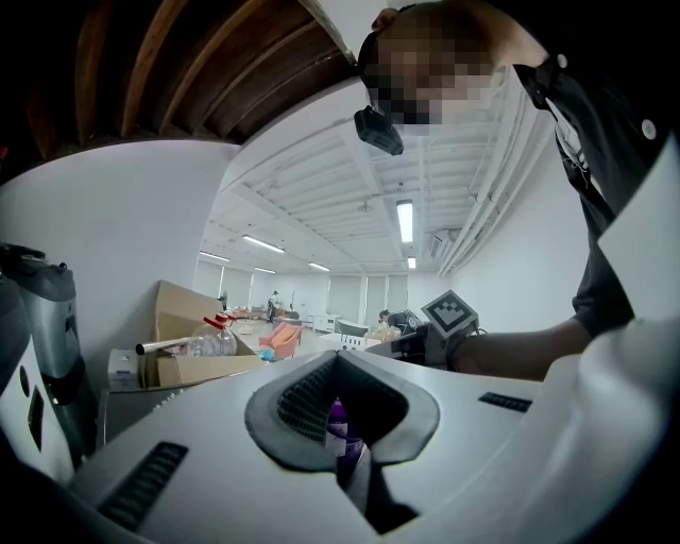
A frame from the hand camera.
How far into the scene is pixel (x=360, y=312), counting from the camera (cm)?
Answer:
495.4 cm
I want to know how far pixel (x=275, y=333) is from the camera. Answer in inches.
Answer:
121.2 in
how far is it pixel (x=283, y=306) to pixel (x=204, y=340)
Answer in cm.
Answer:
507.7 cm
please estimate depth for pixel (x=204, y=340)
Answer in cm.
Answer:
60.4 cm
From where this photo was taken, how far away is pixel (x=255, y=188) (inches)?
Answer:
80.0 in
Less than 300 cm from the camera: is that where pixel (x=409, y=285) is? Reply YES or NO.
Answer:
NO
